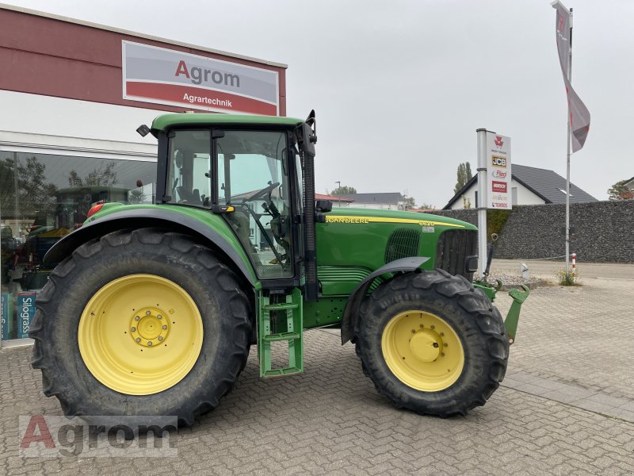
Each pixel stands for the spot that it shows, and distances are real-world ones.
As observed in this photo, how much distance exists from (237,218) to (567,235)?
11.3m

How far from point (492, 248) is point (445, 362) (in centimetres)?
200

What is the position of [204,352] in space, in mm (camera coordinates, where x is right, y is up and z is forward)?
(-806, -823, 3434)

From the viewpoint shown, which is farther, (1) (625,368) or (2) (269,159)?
(1) (625,368)

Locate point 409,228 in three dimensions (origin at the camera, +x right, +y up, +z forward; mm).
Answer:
(844, 83, 4367)

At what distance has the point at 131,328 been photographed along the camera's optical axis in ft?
11.8

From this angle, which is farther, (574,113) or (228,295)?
(574,113)

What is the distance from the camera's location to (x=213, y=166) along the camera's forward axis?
3754 mm

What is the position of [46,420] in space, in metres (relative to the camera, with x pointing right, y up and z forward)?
(-2.07, -1.39, 3.65)

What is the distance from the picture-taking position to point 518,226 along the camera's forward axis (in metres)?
22.5

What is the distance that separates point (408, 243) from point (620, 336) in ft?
13.7

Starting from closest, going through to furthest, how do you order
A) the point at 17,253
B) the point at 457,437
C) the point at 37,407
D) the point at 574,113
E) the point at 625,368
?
the point at 457,437
the point at 37,407
the point at 625,368
the point at 17,253
the point at 574,113

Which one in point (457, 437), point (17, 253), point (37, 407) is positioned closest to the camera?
point (457, 437)

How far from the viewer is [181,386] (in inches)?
134

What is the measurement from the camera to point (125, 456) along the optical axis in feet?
10.1

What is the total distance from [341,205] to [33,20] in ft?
15.5

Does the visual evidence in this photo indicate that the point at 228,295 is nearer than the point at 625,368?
Yes

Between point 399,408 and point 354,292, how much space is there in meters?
0.98

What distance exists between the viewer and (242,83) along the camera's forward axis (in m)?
7.84

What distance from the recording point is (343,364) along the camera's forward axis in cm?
514

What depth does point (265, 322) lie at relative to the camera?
12.0 ft

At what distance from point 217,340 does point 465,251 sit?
8.79 feet

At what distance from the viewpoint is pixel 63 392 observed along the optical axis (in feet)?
10.8
